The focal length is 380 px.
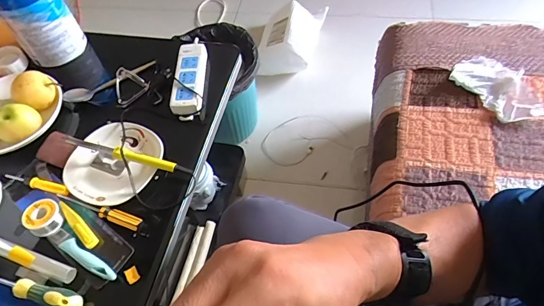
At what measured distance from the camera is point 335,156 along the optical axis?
1152 millimetres

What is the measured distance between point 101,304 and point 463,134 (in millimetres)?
697

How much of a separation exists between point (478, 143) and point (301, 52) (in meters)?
1.14

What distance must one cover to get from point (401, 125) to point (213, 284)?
65.9 centimetres

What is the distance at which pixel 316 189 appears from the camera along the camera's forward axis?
3.571 feet

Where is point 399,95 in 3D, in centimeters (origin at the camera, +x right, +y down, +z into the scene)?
(27.8, -12.5, 82.3)

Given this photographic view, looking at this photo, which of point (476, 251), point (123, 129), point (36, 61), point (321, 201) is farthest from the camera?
point (321, 201)

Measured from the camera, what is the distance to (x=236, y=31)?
3.437 ft

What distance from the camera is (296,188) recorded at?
109.8 centimetres

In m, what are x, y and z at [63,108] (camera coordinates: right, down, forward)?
(-0.411, -0.087, 0.747)

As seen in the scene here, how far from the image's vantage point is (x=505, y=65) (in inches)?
32.00

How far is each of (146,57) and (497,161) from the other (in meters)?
0.73

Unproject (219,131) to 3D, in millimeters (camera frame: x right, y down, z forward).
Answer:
(-146, -62, 1063)

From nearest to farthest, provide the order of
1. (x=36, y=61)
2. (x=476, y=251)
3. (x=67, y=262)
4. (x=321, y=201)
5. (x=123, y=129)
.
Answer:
(x=476, y=251) < (x=67, y=262) < (x=123, y=129) < (x=36, y=61) < (x=321, y=201)

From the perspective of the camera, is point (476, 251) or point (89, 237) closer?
point (476, 251)

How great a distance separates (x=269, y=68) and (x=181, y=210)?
78.7cm

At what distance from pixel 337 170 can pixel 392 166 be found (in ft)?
1.26

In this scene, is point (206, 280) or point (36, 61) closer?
point (206, 280)

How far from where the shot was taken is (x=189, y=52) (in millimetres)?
769

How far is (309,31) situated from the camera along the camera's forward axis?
156.8 centimetres

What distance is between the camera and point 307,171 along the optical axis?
3.634 ft

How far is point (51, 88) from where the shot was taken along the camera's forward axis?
2.339ft

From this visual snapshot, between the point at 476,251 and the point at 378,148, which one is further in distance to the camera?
the point at 378,148
